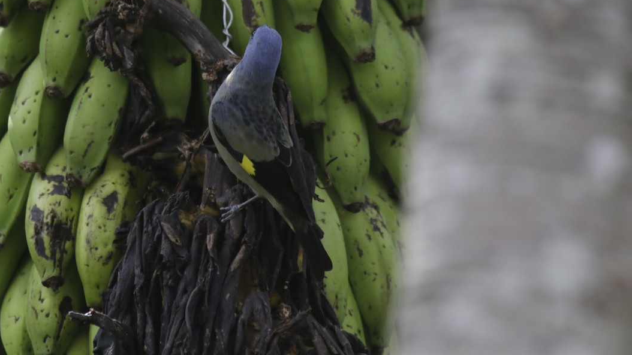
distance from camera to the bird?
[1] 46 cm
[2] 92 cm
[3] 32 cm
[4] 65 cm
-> [2]
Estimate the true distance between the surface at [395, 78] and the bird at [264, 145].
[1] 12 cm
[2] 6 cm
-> [1]
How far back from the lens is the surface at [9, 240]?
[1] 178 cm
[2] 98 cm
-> [2]
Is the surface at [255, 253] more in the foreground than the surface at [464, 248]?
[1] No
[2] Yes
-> [1]
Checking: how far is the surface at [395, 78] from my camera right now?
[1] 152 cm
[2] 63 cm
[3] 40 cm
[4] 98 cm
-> [4]
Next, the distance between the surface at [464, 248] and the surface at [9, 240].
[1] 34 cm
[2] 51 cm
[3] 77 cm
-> [2]
